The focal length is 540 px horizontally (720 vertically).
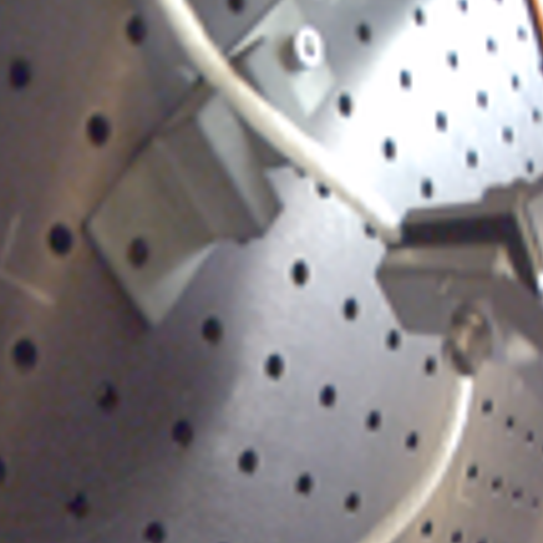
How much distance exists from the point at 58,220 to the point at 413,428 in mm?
151

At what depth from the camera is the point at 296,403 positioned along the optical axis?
178mm

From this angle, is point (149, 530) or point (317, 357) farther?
point (317, 357)

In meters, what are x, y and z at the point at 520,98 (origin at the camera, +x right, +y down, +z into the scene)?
(0.132, -0.069, 0.257)

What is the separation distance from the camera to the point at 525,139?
0.851ft

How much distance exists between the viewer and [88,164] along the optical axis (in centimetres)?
13.7

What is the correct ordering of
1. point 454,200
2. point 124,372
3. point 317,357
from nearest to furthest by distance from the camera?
point 124,372, point 317,357, point 454,200

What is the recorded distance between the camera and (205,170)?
0.446 feet

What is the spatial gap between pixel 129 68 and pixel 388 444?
0.141m

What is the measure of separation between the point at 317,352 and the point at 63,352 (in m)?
0.086

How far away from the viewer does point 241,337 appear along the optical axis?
0.165 meters

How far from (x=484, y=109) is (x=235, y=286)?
0.491 feet

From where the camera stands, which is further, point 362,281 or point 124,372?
point 362,281

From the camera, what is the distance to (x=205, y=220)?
0.153 m

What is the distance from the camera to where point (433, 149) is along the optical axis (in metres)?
0.215

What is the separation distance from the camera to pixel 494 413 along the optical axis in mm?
248

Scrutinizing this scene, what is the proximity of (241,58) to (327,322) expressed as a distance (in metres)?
0.078

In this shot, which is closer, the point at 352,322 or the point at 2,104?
the point at 2,104

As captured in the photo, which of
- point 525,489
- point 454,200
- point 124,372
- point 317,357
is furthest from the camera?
point 525,489

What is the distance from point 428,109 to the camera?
0.699 ft

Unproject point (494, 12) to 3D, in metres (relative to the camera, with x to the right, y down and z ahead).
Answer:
(0.113, -0.099, 0.243)

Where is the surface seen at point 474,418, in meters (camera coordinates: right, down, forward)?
(0.096, 0.053, 0.237)

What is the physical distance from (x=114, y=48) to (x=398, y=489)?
164mm
